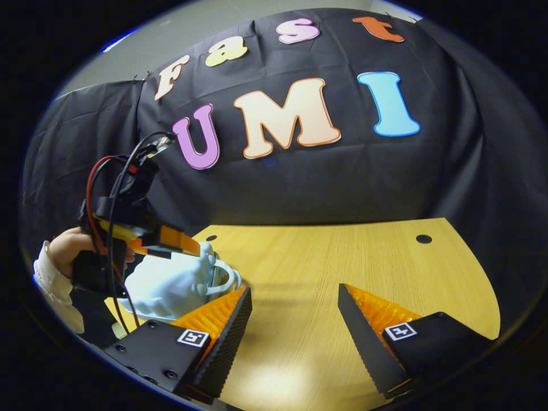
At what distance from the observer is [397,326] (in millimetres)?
57

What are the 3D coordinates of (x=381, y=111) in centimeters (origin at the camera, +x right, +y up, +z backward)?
(34.8, 36.7, -46.1)

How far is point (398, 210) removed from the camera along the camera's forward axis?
22.21 inches

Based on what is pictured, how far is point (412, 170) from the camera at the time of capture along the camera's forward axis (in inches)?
19.17

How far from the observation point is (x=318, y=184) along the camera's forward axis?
2.098 feet

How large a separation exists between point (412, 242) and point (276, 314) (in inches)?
18.03

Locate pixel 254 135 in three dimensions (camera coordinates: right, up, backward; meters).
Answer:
(-0.078, 0.303, -0.650)

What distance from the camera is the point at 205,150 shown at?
2.450 feet

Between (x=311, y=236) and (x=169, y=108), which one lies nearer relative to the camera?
(x=311, y=236)

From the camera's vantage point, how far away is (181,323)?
7.8cm

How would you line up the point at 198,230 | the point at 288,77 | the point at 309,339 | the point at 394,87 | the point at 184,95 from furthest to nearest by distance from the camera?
the point at 198,230 → the point at 184,95 → the point at 288,77 → the point at 394,87 → the point at 309,339

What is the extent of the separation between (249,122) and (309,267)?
0.62m

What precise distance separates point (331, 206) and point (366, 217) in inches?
5.62

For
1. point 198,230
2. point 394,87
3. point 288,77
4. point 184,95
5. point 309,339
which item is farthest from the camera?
point 198,230

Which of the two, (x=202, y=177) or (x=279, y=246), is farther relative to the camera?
(x=202, y=177)

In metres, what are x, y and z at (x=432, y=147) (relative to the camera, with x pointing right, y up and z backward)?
(0.543, 0.241, -0.426)

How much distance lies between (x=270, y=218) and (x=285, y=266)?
303mm

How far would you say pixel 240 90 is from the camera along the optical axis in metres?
0.61

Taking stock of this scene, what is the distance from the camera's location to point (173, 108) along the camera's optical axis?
733 mm

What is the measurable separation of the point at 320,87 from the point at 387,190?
49.3cm

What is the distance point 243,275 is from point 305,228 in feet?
1.07

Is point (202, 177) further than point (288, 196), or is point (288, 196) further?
point (202, 177)

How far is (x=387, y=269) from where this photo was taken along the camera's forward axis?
37.7 centimetres
